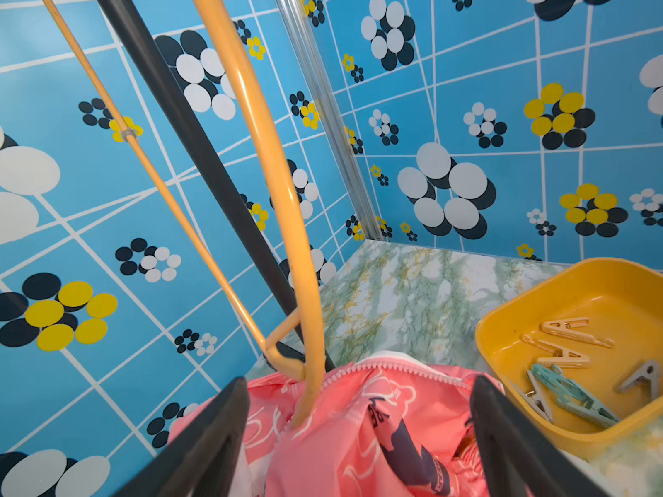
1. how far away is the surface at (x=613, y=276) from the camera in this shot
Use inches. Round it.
14in
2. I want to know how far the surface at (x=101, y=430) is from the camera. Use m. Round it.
0.47m
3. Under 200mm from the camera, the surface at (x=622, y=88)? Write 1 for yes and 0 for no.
0
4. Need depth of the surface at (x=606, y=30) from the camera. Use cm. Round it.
31cm
